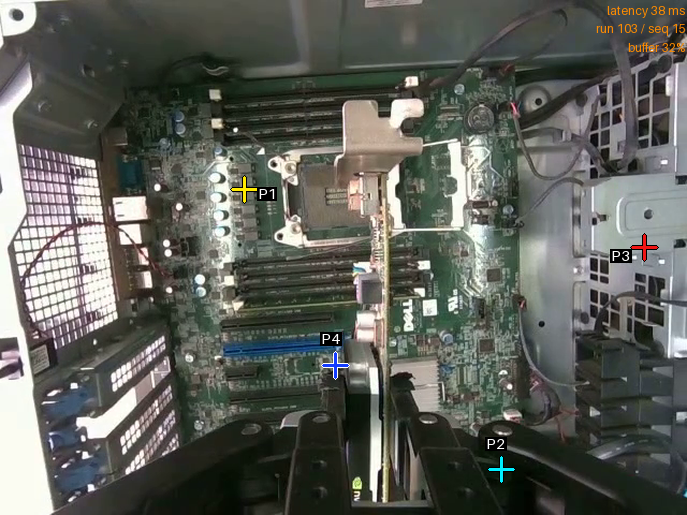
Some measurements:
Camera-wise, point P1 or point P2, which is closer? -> Point P2
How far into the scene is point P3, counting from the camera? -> 10.3 in
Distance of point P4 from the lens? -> 13.6 in
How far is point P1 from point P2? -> 10.7 in
